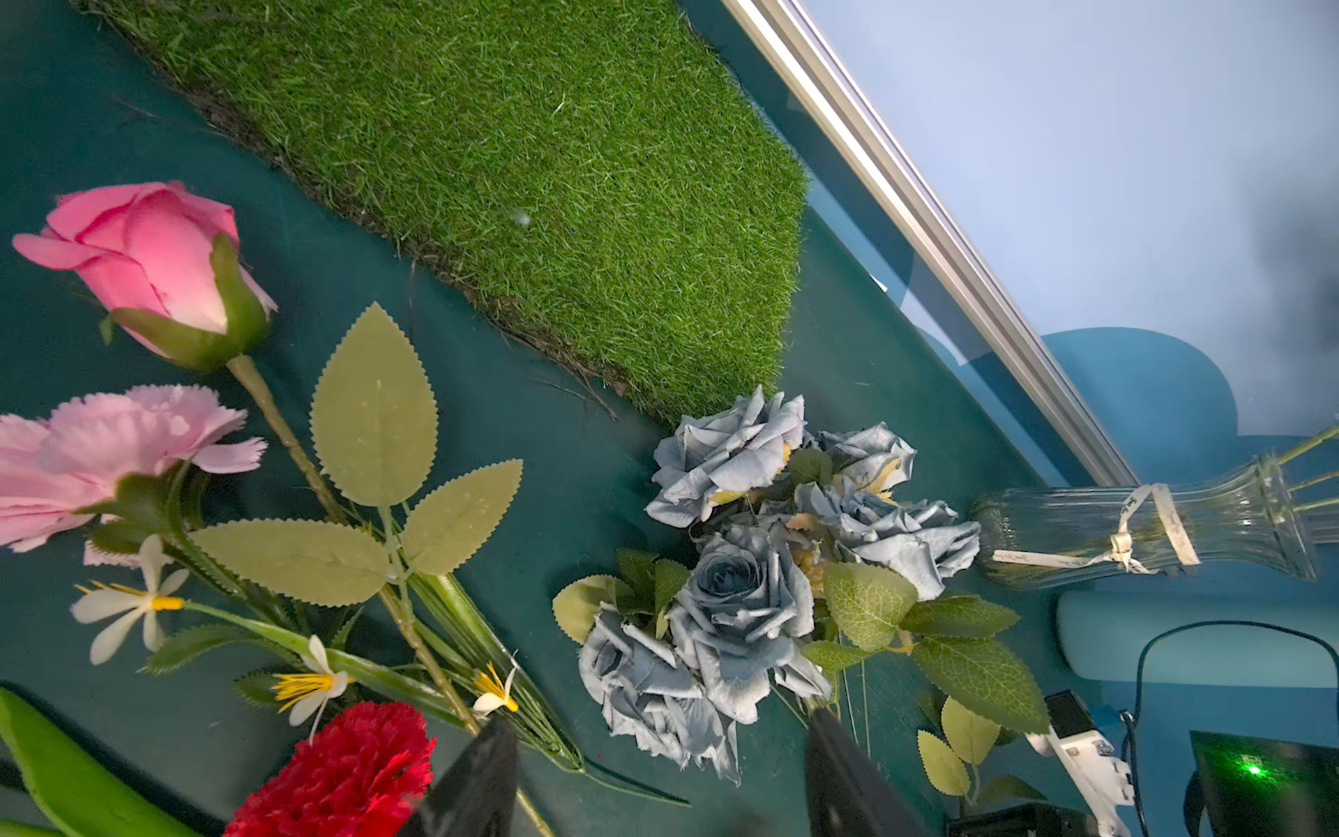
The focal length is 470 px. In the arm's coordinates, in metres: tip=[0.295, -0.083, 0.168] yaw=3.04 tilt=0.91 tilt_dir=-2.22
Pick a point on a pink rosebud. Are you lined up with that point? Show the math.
Pink rosebud: at (141, 236)
Going straight down, the gripper lands at: (487, 650)
Gap right in the image ≈ -0.124 m
Gap up in the image ≈ 0.123 m
Image right, in the arm's axes = (cos(yaw), sin(yaw)) = (cos(3.04), sin(3.04)) = (-0.995, 0.101)
Image up, in the arm's axes = (-sin(yaw), cos(yaw)) = (-0.101, -0.995)
Move = gap right × image right + gap up × image up = -0.124 × (-0.995, 0.101) + 0.123 × (-0.101, -0.995) = (0.111, -0.135) m
Goal = tip + move = (0.295, -0.083) + (0.111, -0.135) = (0.406, -0.218) m
Distance to move = √(0.111² + (-0.135)²) = 0.175 m
Lined up (within 0.02 m)? 0.175 ≥ 0.02, so no
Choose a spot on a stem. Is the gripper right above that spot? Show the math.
Stem: at (244, 370)
Going straight down, the gripper lands at: (487, 650)
Gap right in the image ≈ -0.098 m
Gap up in the image ≈ 0.097 m
Image right, in the arm's axes = (cos(yaw), sin(yaw)) = (cos(3.04), sin(3.04)) = (-0.995, 0.101)
Image up, in the arm's axes = (-sin(yaw), cos(yaw)) = (-0.101, -0.995)
Move = gap right × image right + gap up × image up = -0.098 × (-0.995, 0.101) + 0.097 × (-0.101, -0.995) = (0.088, -0.106) m
Goal = tip + move = (0.295, -0.083) + (0.088, -0.106) = (0.383, -0.189) m
Distance to move = √(0.088² + (-0.106)²) = 0.138 m
Lined up (within 0.02 m)? 0.138 ≥ 0.02, so no
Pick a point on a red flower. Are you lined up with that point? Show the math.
Red flower: at (351, 786)
Going straight down, the gripper lands at: (487, 650)
Gap right in the image ≈ -0.046 m
Gap up in the image ≈ -0.032 m
Image right, in the arm's axes = (cos(yaw), sin(yaw)) = (cos(3.04), sin(3.04)) = (-0.995, 0.101)
Image up, in the arm's axes = (-sin(yaw), cos(yaw)) = (-0.101, -0.995)
Move = gap right × image right + gap up × image up = -0.046 × (-0.995, 0.101) + (-0.032) × (-0.101, -0.995) = (0.049, 0.027) m
Goal = tip + move = (0.295, -0.083) + (0.049, 0.027) = (0.344, -0.056) m
Distance to move = √(0.049² + 0.027²) = 0.056 m
Lined up (within 0.02 m)? 0.056 ≥ 0.02, so no
